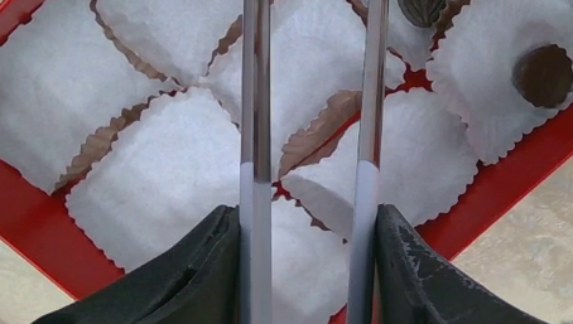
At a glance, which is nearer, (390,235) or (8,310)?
(390,235)

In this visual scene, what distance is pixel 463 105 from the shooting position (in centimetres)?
25.6

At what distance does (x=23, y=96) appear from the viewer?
263 mm

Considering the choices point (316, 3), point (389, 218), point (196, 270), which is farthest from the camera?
point (316, 3)

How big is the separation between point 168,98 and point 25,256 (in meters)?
0.088

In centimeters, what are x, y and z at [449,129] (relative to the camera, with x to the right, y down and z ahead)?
(8.1, -1.6, 26.1)

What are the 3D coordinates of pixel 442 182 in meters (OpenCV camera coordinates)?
(0.078, 0.010, 0.266)

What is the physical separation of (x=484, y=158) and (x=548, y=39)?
6.4 cm

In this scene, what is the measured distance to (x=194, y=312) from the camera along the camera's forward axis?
0.090m

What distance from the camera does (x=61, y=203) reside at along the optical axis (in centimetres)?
27.4

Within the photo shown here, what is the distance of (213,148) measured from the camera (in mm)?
268

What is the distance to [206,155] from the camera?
27.0 centimetres

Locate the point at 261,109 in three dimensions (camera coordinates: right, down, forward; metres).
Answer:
(-0.006, -0.014, 0.143)

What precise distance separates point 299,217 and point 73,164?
0.108m

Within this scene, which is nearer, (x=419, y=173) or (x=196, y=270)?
(x=196, y=270)

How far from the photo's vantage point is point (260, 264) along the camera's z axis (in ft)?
0.424

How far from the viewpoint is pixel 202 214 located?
278 millimetres

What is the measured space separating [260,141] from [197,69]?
0.126 metres

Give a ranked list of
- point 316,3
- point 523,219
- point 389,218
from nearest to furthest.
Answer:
1. point 389,218
2. point 316,3
3. point 523,219

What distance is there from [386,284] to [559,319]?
0.252 meters

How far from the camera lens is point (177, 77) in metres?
0.255

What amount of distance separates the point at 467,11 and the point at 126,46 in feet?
0.509
